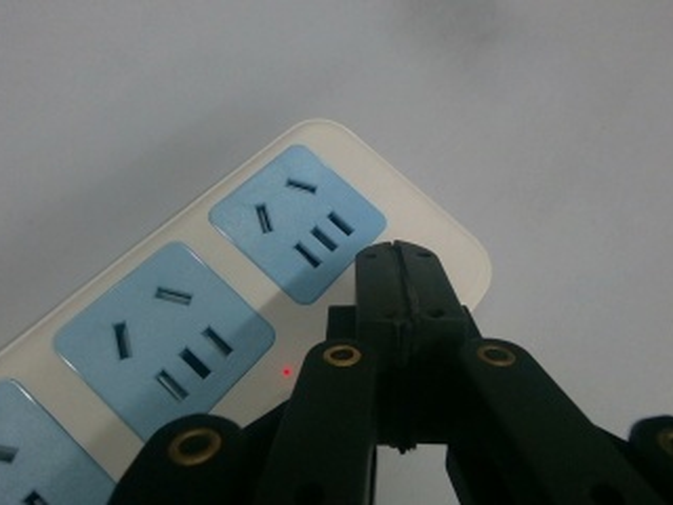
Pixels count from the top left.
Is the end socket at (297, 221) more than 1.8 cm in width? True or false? True.
